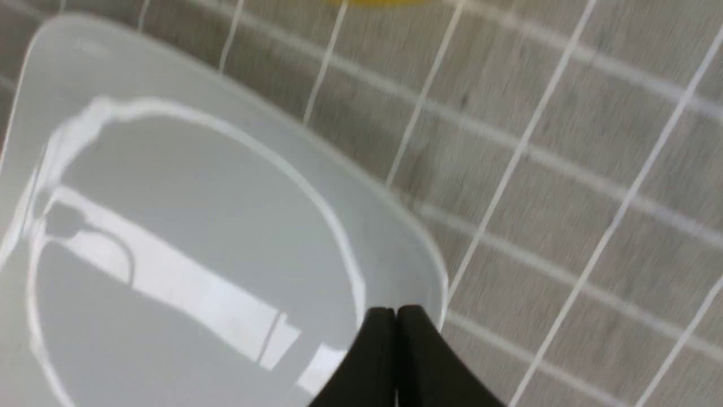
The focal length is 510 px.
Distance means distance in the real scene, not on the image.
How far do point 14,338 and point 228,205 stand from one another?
0.178 meters

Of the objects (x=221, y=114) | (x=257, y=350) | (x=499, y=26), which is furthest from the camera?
(x=257, y=350)

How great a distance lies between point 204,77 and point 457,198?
0.446 feet

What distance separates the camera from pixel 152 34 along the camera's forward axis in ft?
0.868

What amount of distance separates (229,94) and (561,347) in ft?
0.653

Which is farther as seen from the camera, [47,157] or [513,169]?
[47,157]

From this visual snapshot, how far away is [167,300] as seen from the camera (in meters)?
0.290

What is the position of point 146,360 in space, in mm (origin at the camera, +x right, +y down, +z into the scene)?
(-132, 87, 301)

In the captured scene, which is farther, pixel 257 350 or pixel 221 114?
pixel 257 350

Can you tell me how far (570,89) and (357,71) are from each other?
3.72 inches

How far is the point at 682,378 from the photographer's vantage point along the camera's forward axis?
0.748ft

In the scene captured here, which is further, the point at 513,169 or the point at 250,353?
the point at 250,353

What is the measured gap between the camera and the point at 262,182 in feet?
0.852

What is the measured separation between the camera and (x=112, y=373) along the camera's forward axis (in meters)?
0.309

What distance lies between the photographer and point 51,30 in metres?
0.275

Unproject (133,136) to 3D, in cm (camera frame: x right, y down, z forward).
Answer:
(-12.8, -4.1, 27.5)

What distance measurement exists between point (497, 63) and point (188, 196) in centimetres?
17.0

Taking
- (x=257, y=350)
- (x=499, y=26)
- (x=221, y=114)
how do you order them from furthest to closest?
1. (x=257, y=350)
2. (x=221, y=114)
3. (x=499, y=26)

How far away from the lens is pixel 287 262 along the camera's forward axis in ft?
0.868

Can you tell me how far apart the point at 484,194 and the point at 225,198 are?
132mm

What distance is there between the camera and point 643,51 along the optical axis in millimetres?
206

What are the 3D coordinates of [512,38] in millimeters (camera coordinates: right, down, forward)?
(60, -74, 219)

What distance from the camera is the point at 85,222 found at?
295 mm
